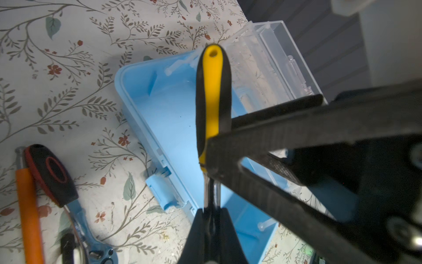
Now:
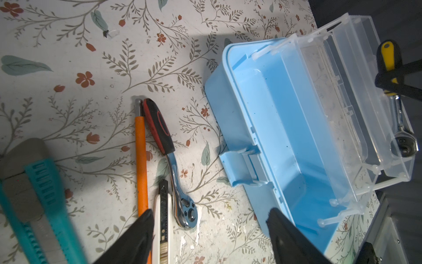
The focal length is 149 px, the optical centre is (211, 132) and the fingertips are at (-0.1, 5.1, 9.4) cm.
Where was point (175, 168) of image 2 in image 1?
[82, 217]
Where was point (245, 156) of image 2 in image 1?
[164, 178]
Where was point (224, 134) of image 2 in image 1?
[152, 159]
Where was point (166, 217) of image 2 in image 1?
out of view
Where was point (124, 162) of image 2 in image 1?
[6, 228]
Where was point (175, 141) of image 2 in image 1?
[84, 183]
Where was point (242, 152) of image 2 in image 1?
[159, 175]
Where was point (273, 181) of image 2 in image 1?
[190, 200]
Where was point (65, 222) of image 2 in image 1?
out of view
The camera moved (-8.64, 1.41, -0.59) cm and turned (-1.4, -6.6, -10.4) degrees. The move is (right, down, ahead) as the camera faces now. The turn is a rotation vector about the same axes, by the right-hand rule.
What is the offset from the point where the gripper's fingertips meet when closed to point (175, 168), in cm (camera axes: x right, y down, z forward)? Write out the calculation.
Match in image 1: (82, 217)
Lens distortion: small
Corrected for the turn = (82, 217) rotated by (1.4, 6.6, 10.4) degrees = (99, 184)
Shift in x = 99 - 175 = -76 px
Pixels from centre = 99 - 211 = -112 px
Depth = (focal length · move right - pixels from centre · move ahead) / shift = (149 · (-8.64) - (-112) · (-0.59)) / (-76) = (-1287.36 - 66.08) / (-76) = -1353.44 / (-76) = 17.8 cm
Right of the camera ≈ -4.3 cm
Down from the camera ≈ 4.1 cm
Offset = (right, down, depth) - fingertips = (-4.3, 4.1, 17.8) - (-0.1, 5.1, 9.4) = (-4.2, -1.0, 8.4) cm
If I closed now, would that point be between the fingertips? no
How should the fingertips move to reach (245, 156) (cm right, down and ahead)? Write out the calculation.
Match in image 1: (164, 178)
Lens distortion: small
Corrected for the turn = (164, 178) rotated by (1.4, 6.6, 10.4) degrees = (176, 165)
Shift in x = 176 - 245 = -69 px
Pixels from centre = 176 - 211 = -35 px
Depth = (focal length · move right - pixels from centre · move ahead) / shift = (149 · (-8.64) - (-35) · (-0.59)) / (-69) = (-1287.36 - 20.65) / (-69) = -1308.01 / (-69) = 19.0 cm
Right of the camera ≈ 4.4 cm
Down from the camera ≈ 2.9 cm
Offset = (right, down, depth) - fingertips = (4.4, 2.9, 19.0) - (-0.1, 5.1, 9.4) = (4.5, -2.2, 9.6) cm
If I closed now, would that point be between the fingertips? no
